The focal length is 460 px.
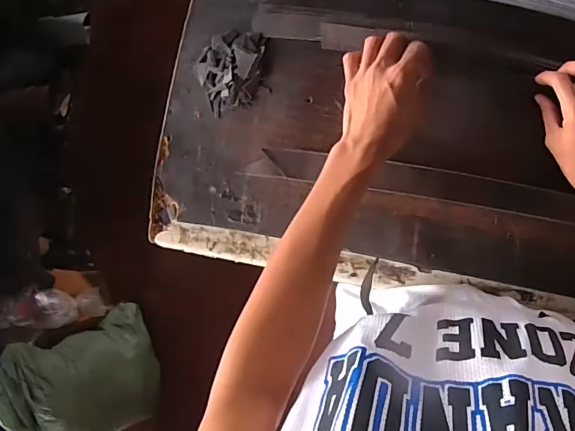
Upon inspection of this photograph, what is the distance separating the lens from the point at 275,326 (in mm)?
359

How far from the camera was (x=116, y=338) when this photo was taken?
1.427m

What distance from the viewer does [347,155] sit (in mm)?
419

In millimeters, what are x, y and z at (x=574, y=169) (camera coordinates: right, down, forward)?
(270, -53, 379)

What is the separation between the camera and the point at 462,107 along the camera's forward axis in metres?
0.451

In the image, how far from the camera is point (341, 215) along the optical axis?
401mm

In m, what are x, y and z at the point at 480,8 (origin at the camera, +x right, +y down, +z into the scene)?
(0.199, -0.245, 0.456)

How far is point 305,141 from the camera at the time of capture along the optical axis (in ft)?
1.707

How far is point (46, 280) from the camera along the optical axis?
1.422 m

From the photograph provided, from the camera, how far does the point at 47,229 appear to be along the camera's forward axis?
1455 mm

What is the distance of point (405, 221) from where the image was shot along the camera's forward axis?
1.630ft
